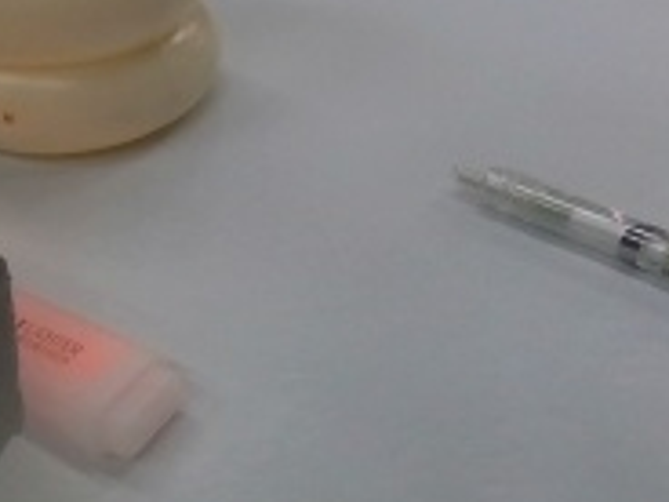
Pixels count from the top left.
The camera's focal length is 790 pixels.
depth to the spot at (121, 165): 25.3 centimeters
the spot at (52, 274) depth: 21.2 centimeters
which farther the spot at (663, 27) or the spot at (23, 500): the spot at (663, 27)
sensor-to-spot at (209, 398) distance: 18.1 centimeters
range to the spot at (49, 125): 24.0 centimeters
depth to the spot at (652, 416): 17.7 centimeters
